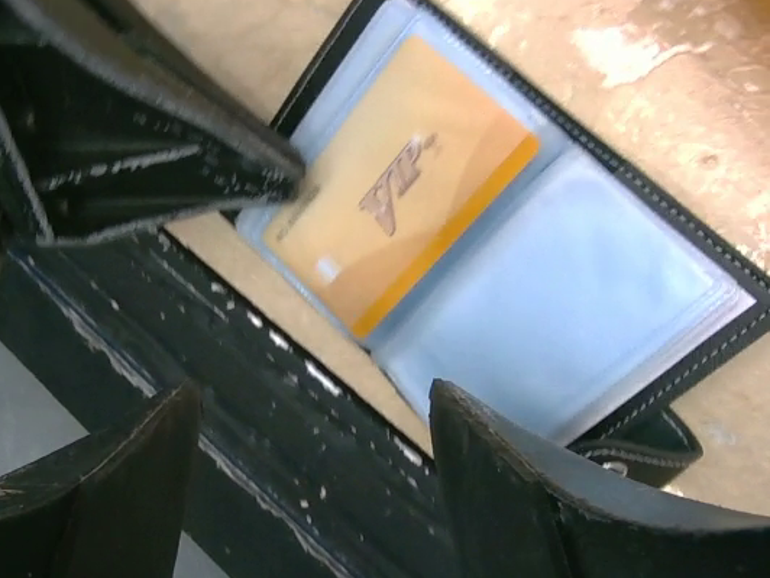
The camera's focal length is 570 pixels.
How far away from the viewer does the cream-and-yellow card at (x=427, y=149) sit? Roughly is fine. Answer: 18 centimeters
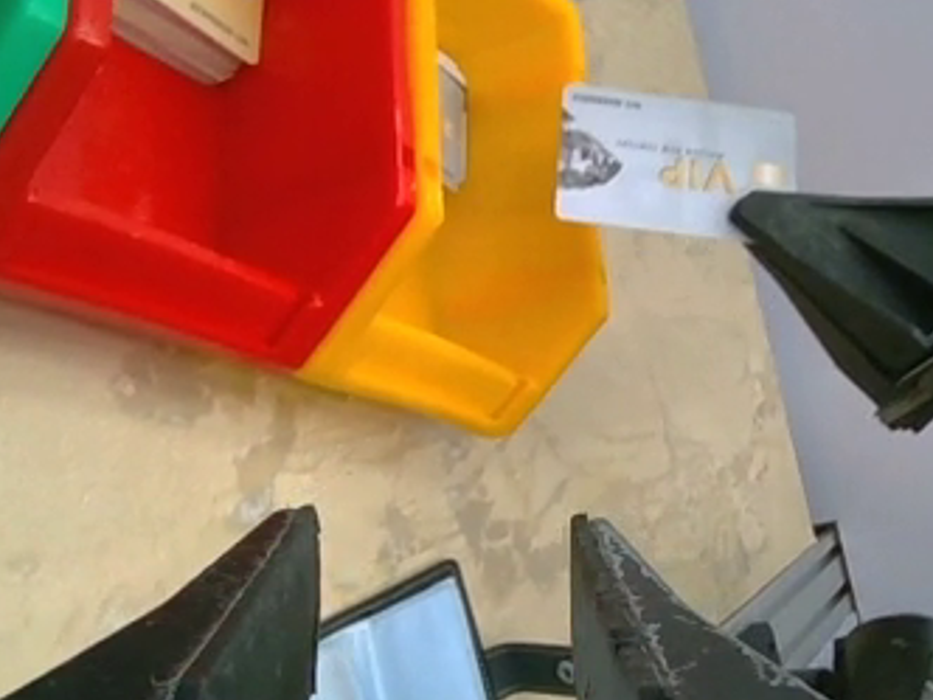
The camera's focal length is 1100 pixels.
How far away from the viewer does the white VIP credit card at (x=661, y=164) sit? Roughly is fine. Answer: 38 centimeters
